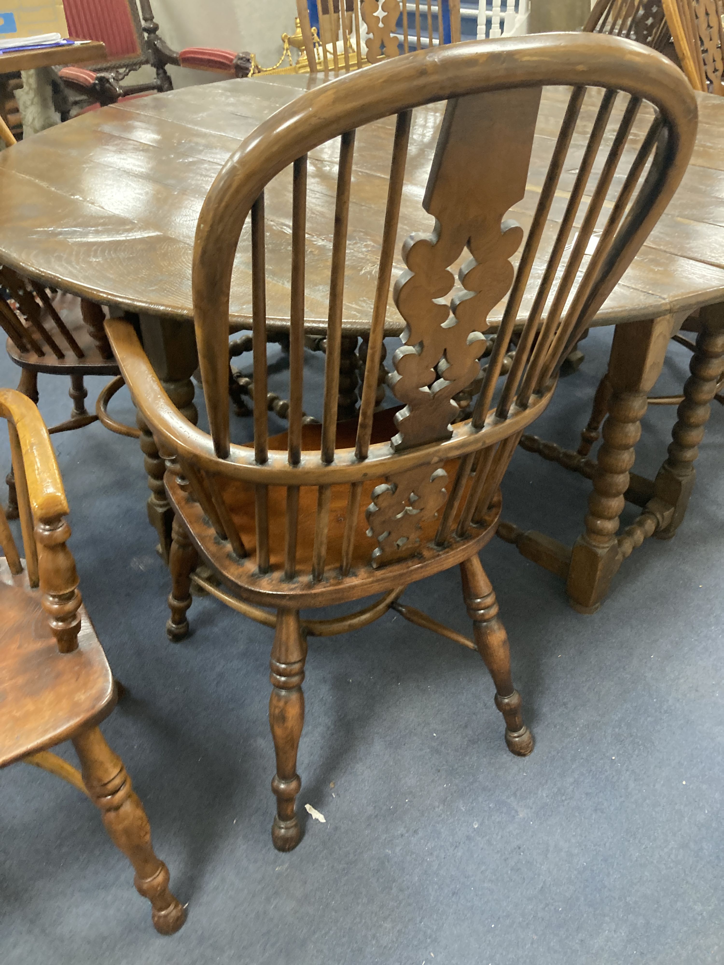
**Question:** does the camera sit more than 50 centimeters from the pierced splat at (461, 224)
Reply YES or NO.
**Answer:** YES

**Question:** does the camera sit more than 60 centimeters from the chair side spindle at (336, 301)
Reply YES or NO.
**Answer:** YES

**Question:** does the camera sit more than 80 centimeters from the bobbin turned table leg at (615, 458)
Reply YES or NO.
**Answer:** YES

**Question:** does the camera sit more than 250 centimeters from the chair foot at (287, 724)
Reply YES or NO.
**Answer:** NO

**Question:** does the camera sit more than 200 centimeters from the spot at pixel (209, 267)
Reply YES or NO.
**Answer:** NO

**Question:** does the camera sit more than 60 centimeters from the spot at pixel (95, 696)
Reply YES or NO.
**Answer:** YES

